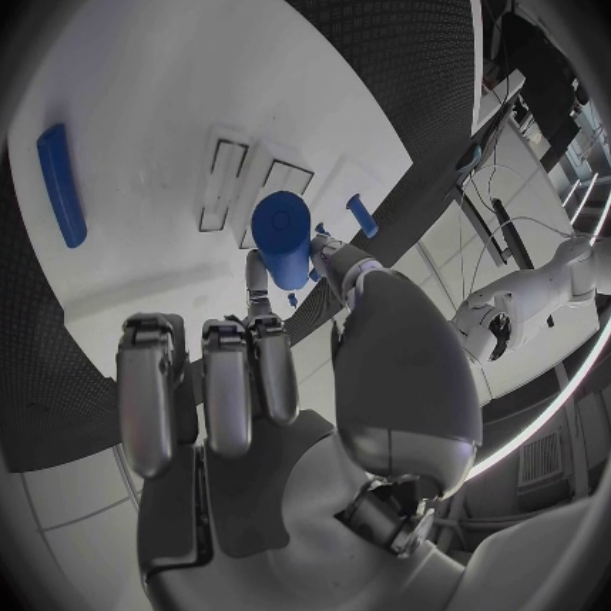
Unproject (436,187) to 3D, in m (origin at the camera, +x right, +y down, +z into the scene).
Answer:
(0.384, -0.274, 0.441)

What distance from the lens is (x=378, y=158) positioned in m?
0.19

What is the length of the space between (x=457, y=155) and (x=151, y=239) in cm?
61.4

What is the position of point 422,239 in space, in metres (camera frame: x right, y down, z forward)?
(0.814, -0.362, 1.159)

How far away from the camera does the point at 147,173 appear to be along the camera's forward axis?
73 millimetres

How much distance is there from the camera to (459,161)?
0.38 m

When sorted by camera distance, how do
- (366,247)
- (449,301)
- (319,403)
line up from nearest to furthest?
(366,247) → (449,301) → (319,403)

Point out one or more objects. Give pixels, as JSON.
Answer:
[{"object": "blue cylinder", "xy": [284, 235]}]

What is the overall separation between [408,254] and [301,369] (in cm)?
106.6

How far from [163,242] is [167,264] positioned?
0.02 meters

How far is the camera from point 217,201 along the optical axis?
0.354 ft

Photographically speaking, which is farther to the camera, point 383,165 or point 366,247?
point 366,247

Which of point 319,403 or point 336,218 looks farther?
point 319,403

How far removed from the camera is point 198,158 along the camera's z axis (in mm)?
89

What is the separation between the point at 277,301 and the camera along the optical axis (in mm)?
331

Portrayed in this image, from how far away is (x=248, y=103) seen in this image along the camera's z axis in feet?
0.27

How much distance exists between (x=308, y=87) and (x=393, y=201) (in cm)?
29.5

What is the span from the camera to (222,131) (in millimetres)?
84
